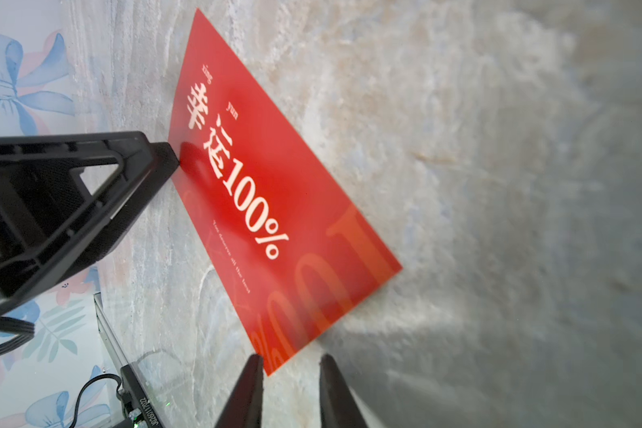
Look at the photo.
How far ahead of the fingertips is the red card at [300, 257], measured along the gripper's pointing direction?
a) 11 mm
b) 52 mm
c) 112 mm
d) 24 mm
d
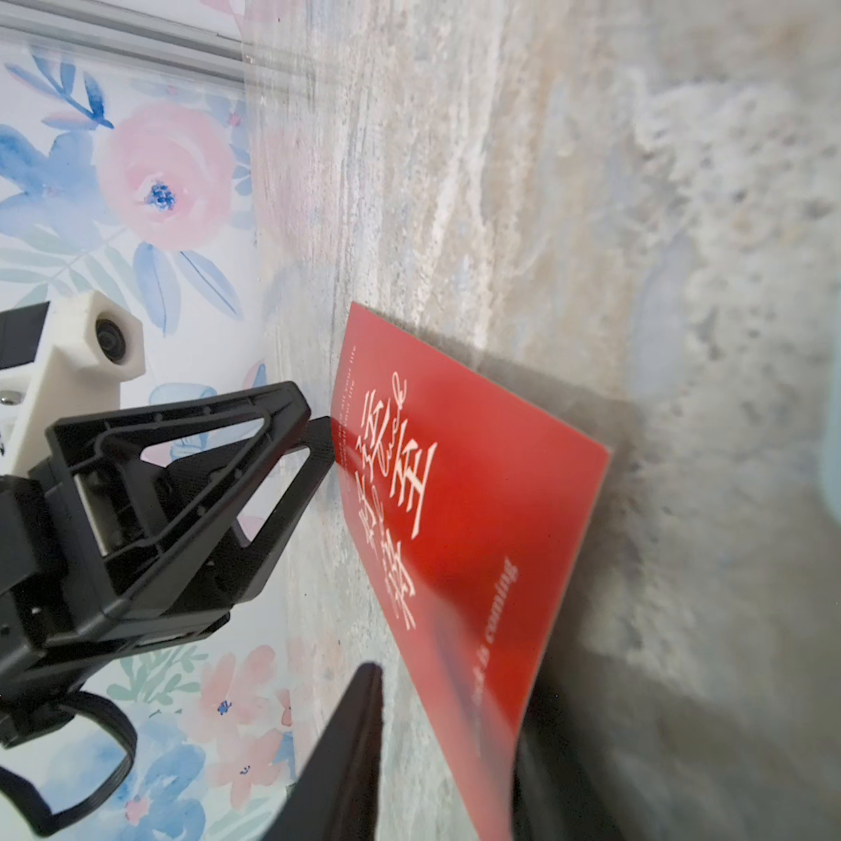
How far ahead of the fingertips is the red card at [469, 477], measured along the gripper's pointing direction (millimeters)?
17 mm
